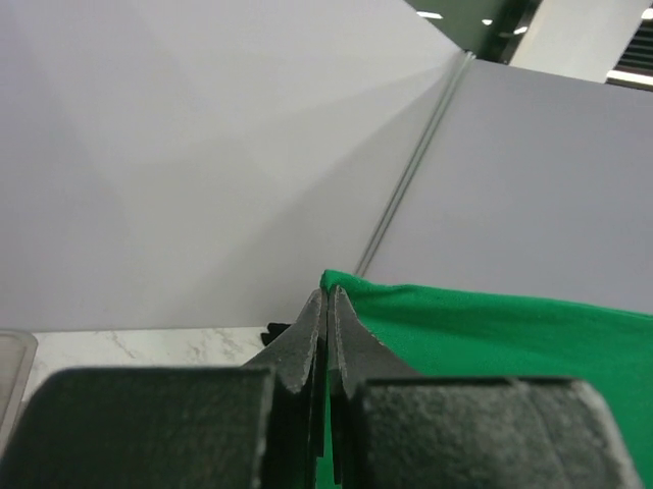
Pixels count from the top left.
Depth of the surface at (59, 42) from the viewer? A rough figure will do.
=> 61 cm
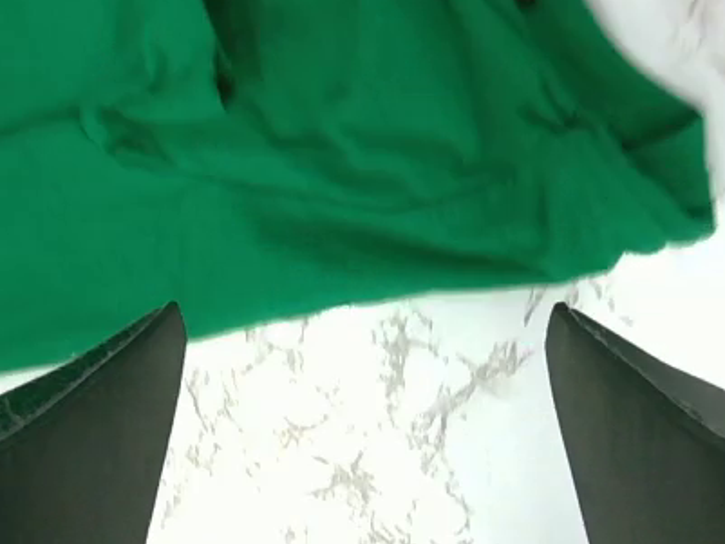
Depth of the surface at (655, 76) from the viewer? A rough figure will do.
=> 24 cm
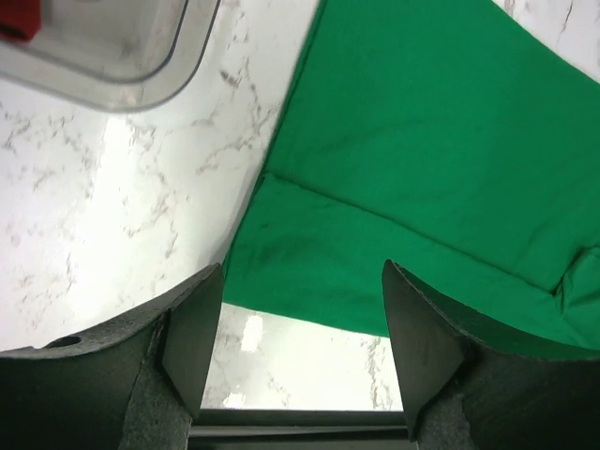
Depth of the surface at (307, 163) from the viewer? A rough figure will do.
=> 31 cm
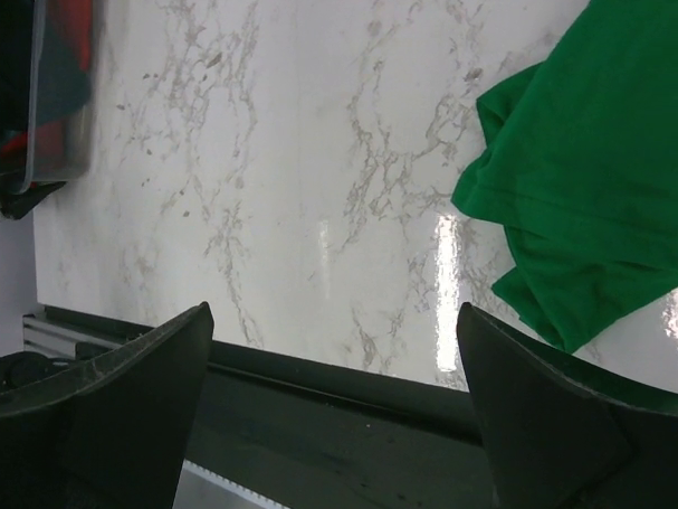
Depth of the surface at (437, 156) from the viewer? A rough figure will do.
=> 32 cm
